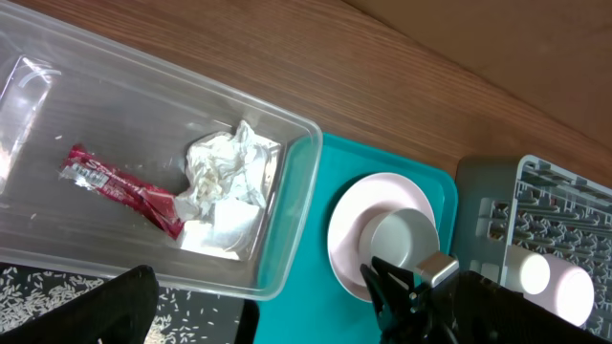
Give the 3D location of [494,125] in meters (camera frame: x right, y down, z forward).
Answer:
(0.347, -0.087, 0.571)

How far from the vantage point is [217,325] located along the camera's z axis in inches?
14.90

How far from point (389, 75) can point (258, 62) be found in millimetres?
208

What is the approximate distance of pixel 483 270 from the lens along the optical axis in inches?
17.74

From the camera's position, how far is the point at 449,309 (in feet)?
0.981

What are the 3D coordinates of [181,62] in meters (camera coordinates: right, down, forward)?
(-0.154, -0.134, 0.376)

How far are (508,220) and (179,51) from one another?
0.493 m

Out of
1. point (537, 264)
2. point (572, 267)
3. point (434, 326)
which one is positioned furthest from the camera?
point (572, 267)

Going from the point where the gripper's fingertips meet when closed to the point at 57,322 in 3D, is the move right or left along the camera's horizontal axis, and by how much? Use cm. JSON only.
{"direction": "left", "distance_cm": 4.8}

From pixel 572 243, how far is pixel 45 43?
2.875 feet

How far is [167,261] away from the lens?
359 mm

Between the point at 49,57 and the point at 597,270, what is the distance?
0.977 m

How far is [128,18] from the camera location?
1.166 ft

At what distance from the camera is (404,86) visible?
49.7 centimetres

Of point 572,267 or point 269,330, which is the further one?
point 572,267

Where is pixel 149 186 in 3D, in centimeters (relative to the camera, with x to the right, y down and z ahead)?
(-16.8, 1.5, 33.0)

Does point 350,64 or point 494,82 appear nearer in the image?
point 350,64

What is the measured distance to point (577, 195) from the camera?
56.7cm

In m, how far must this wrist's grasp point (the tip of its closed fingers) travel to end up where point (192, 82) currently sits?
0.266

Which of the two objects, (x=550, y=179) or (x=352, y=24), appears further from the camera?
(x=550, y=179)

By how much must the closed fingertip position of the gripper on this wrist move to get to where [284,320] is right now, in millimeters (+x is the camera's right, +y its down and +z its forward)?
(-29, 163, 316)

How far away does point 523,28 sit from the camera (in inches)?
16.31

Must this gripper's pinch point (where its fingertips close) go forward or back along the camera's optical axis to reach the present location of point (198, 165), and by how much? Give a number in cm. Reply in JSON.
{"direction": "forward", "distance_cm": 23.6}

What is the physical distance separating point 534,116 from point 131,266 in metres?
0.734

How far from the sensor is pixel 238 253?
388 mm

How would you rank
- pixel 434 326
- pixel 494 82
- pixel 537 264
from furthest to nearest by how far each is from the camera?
pixel 494 82 > pixel 537 264 > pixel 434 326

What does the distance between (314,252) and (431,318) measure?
0.170m
